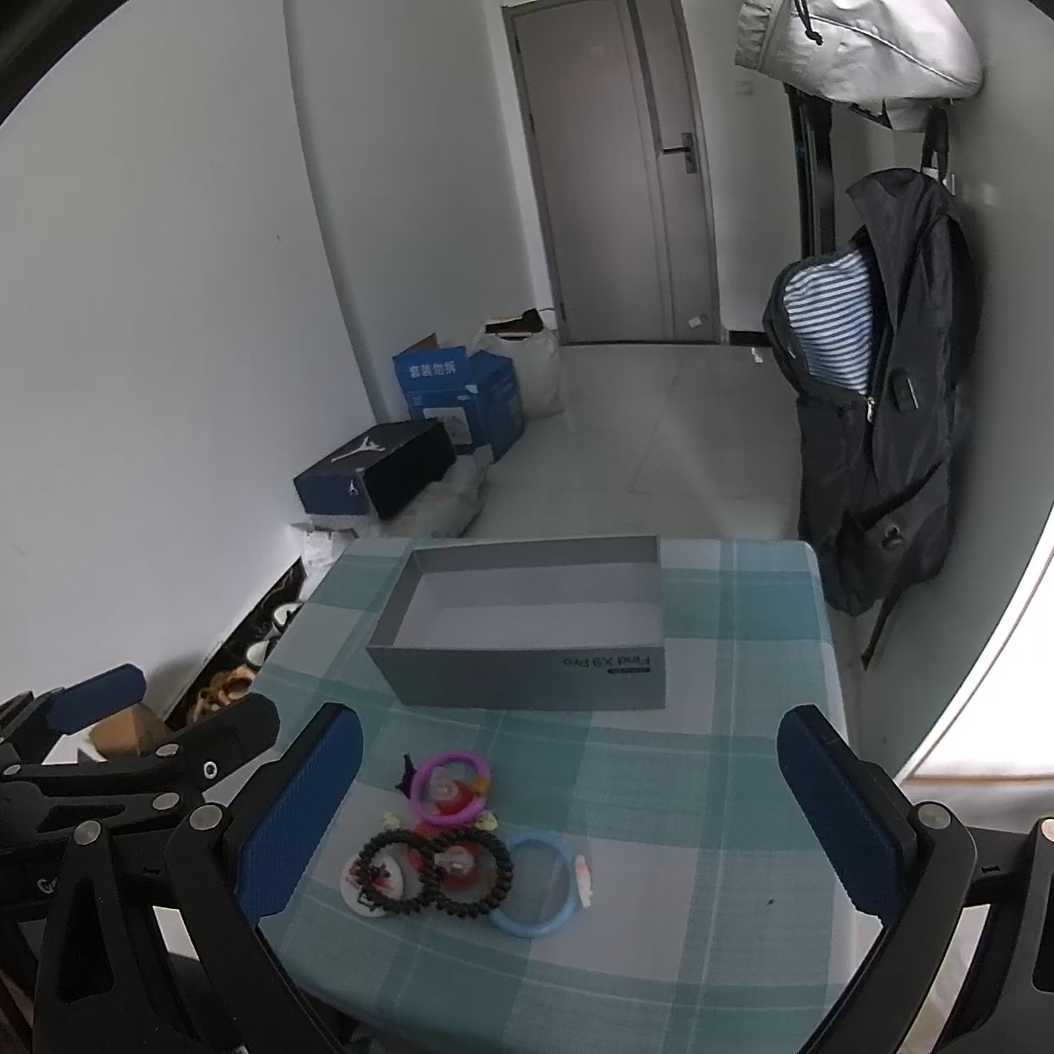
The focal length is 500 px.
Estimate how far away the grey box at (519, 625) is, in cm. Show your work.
True span ≈ 19.8 cm
Edge pixels: (375, 629), (662, 622)
Apparent span = √((662 - 375)² + (629 - 622)²) = 287 px
Depth = focal length × true span / apparent span = 500 × 19.8 / 287 = 34.5 cm
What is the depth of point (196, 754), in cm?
9.8
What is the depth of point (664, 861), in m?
0.225
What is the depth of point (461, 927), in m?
0.207
